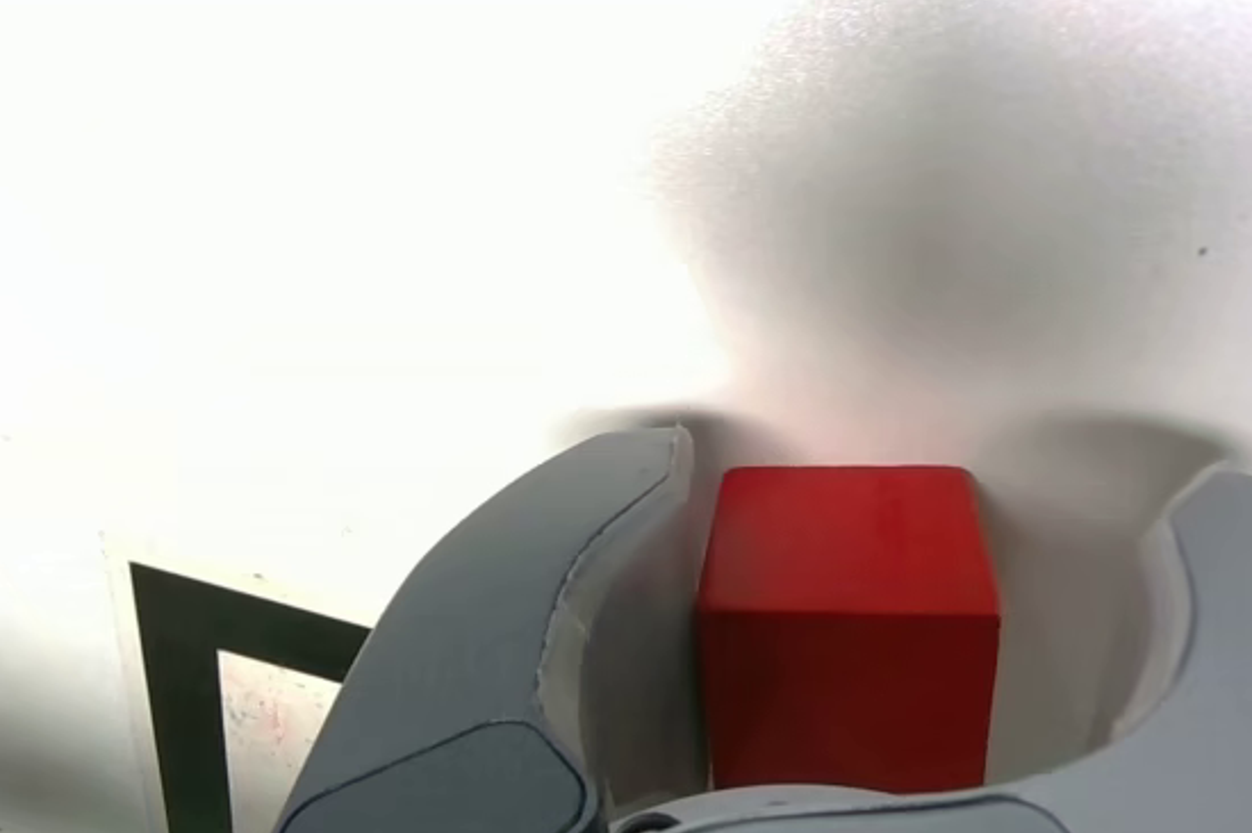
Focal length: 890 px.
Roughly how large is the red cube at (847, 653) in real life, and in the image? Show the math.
Physical size: about 5.0 cm
Opposite edges: (847, 467), (847, 786)
Apparent size = 786 - 467 = 319 px
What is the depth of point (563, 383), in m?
0.148
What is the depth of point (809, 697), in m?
0.120
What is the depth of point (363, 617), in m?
0.182
